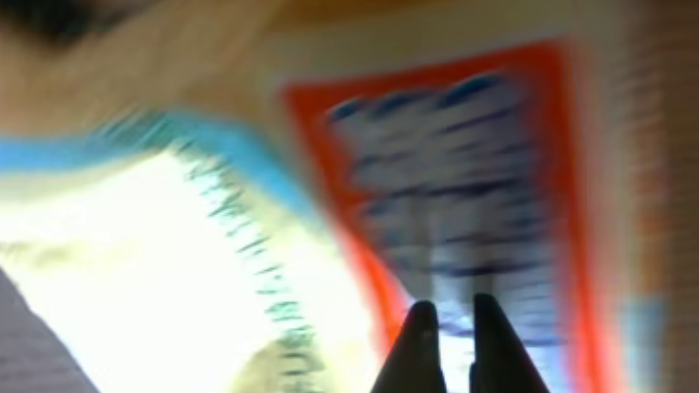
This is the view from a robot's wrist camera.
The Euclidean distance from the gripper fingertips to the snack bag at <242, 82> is 6.5 centimetres.
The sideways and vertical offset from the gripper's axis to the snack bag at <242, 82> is 3.9 centimetres left and 2.9 centimetres up.
